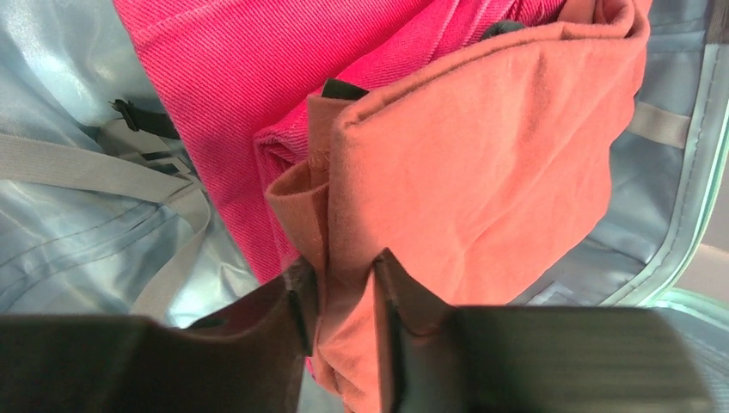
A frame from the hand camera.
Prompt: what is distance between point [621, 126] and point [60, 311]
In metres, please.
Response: 0.334 metres

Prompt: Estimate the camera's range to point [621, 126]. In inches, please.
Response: 9.2 inches

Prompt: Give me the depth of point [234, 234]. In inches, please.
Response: 7.0 inches

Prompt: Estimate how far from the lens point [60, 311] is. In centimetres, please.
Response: 18.4 centimetres

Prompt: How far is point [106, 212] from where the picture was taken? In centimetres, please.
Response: 19.2 centimetres

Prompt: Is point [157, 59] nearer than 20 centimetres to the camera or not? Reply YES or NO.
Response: YES

